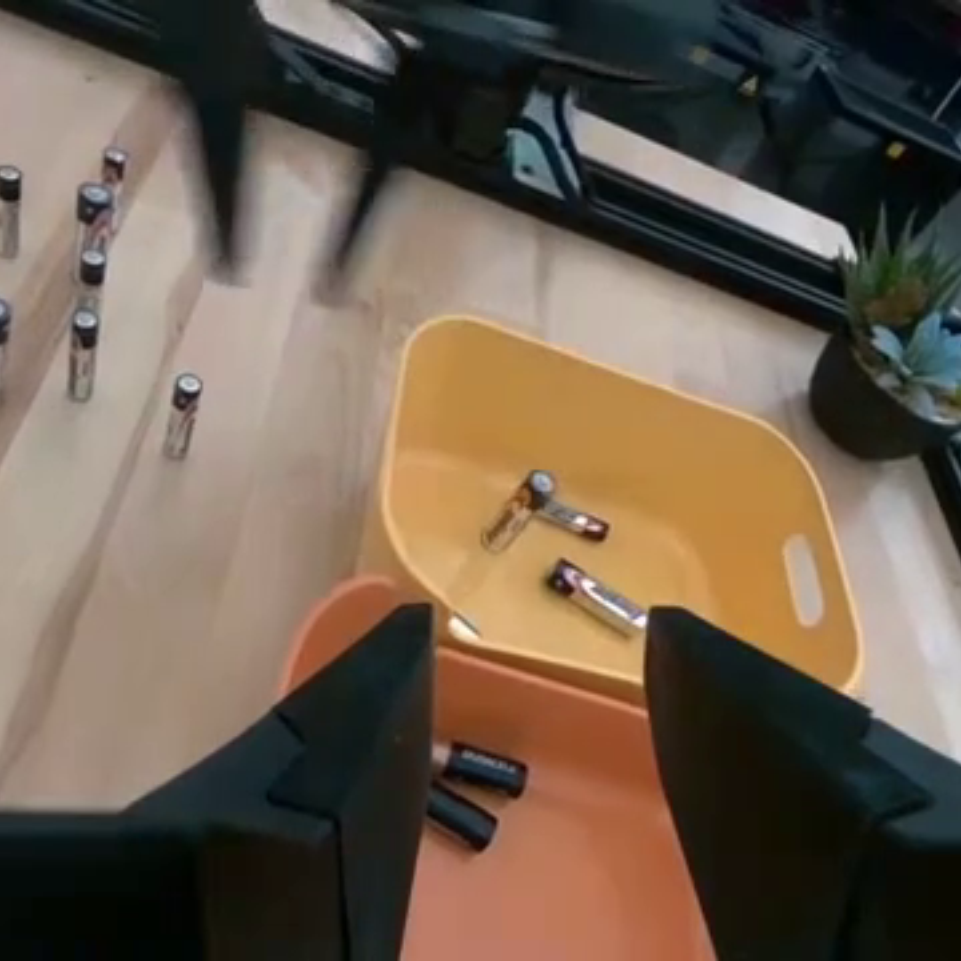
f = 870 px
[request] How far must I push the gripper forward so the fingertips line up with the yellow tray located at <663, 463>, in inches? Use a full sentence.
[reply] Ignoring sideways offset, the yellow tray located at <663, 463> is ahead of the fingertips along the tool axis by 11.8 inches.
[request] Does the robot need to move its hand up or down, as its camera sees things, to point at the copper-topped dark cylindrical battery located at <12, 177>? Use a full sentence.
[reply] In the camera picture, the vertical way to aim at the copper-topped dark cylindrical battery located at <12, 177> is up.
[request] How far are the fingers' ends from the orange tray located at <575, 890>, in inches? Reply in plain English.
[reply] Distance from the fingertips to the orange tray located at <575, 890>: 9.5 inches.
